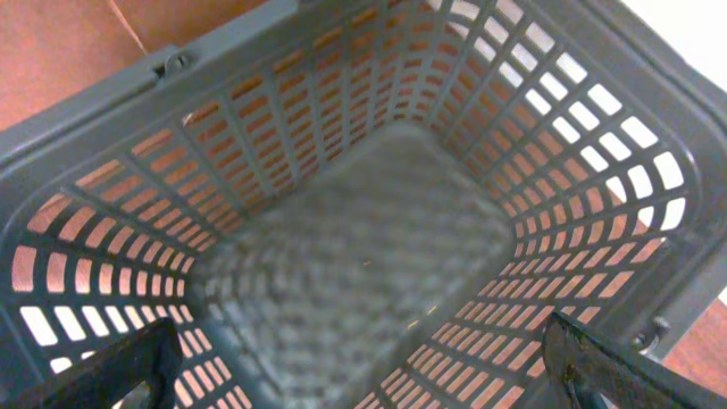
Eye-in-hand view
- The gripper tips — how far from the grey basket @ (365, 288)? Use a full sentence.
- The gap between the jaw tips and the grey basket is about 342 millimeters.
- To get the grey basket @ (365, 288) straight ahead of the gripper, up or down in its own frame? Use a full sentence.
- In the gripper's frame, the vertical direction toward the grey basket @ (365, 288) is down.
